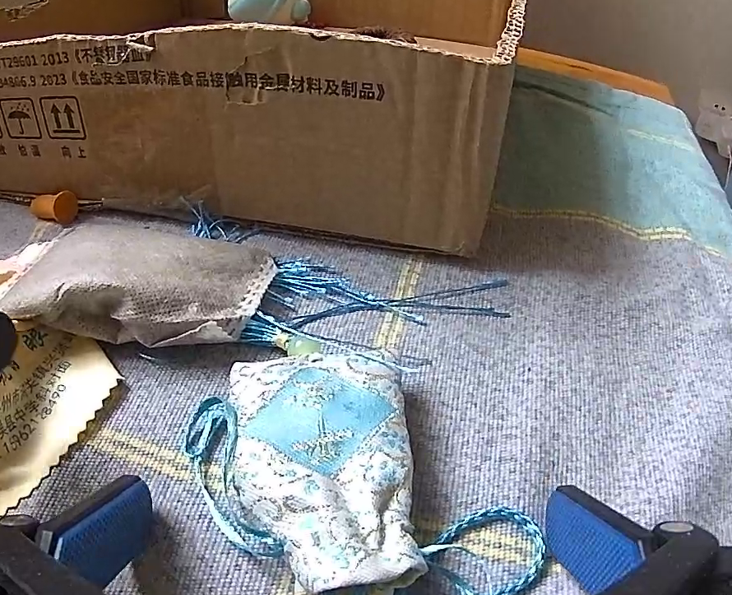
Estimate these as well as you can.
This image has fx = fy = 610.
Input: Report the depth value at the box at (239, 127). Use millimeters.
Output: 202 mm
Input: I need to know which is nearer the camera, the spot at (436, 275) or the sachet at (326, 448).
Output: the sachet at (326, 448)
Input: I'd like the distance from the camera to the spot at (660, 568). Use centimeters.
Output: 7.6 cm
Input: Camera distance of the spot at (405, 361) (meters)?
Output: 0.189 m
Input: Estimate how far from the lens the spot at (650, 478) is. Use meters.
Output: 0.153 m
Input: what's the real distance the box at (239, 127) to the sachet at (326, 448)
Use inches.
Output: 4.6 in
